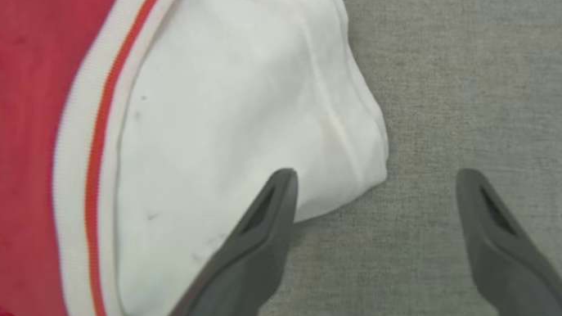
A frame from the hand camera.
What is the Euclidean distance between the surface at (366,172) and the surface at (552,196)? (Unit: cm) A rough figure will do. Spell it out.
Answer:
Eight centimetres.
Say how far the surface at (2,53) is from the surface at (7,216). (Unit: cm) A rough figure will do. Spell it out.
Answer:
Five centimetres.
Tell me the distance from the viewpoint to the surface at (379,133). (Unit: cm) A rough figure will do. Spell it out.
Answer:
Fourteen centimetres.
What's the depth of the surface at (7,216) in this frame? (Unit: cm) A rough figure will do. Spell it out.
Answer:
Fourteen centimetres.
Find the depth of the surface at (552,196). (Unit: cm) A rough figure will do. Spell it out.
Answer:
Fifteen centimetres.
Please tell me the depth of the surface at (257,66) as seen from the camera. (Unit: cm) A rough figure will do. Spell it out.
Answer:
Fourteen centimetres.
Calculate the distance from the surface at (379,133) to the surface at (257,66). (Unit: cm) A rough figure will do. Spell it out.
Answer:
Five centimetres.
